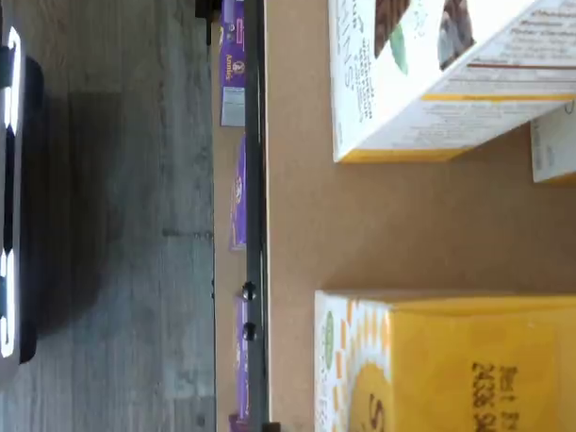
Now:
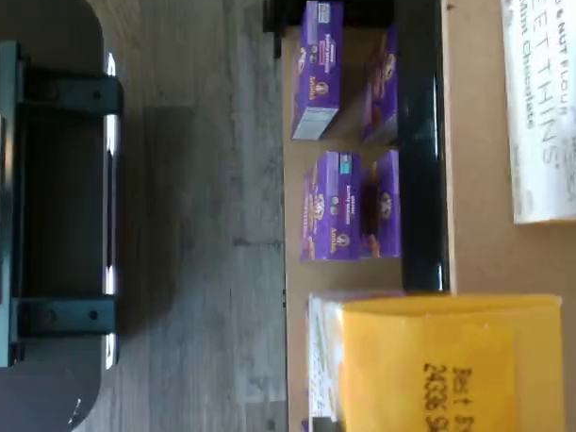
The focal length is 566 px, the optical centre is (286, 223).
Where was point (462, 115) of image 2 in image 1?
[280, 45]
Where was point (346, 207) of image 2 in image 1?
hidden
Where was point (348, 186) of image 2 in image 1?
hidden
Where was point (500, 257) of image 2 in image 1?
[318, 196]
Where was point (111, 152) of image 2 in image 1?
[13, 129]
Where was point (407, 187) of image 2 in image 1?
[248, 134]
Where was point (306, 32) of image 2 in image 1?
[223, 10]
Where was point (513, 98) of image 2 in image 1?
[331, 26]
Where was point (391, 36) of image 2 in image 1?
hidden
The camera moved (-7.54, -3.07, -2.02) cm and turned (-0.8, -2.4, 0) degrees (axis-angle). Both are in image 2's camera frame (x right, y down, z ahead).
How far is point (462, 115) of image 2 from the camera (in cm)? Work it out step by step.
In image 1: (280, 45)
Lens distortion: small
Corrected for the turn = (280, 45) rotated by (0.8, 2.4, 0) degrees = (304, 36)
Parallax in x = 304 − 462 = -158 px
Pixels from centre = 304 − 286 = 18 px
Depth = (focal length × move right − pixels from centre × move ahead) ÷ parallax = (566 × (-7.54) − 18 × (-2.02)) ÷ (-158) = (-4267.64 − (-36.36)) ÷ (-158) = -4231.28 ÷ (-158) = 26.8 cm
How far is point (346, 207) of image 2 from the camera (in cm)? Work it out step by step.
In image 1: hidden, so can't triangulate
Estimated depth ≈ 72.8 cm
